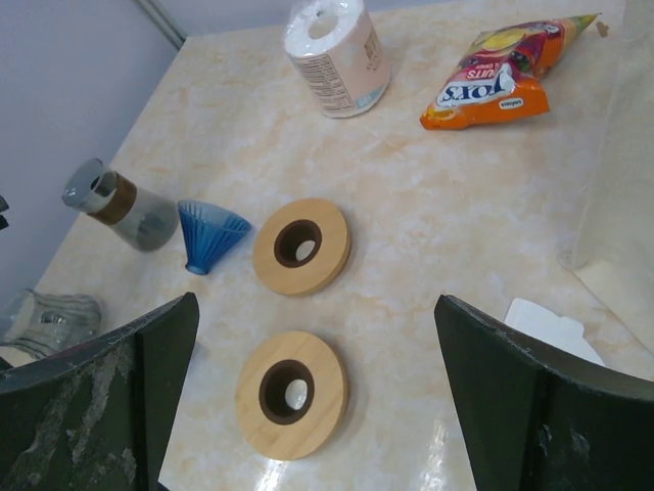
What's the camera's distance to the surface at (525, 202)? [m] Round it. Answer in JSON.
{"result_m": 0.39}

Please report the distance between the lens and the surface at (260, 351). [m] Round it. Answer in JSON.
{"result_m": 0.42}

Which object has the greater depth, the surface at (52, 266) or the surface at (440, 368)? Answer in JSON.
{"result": "surface at (52, 266)"}

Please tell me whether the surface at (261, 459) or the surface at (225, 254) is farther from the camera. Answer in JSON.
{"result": "surface at (225, 254)"}

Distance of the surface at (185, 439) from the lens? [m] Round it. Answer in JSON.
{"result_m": 0.44}

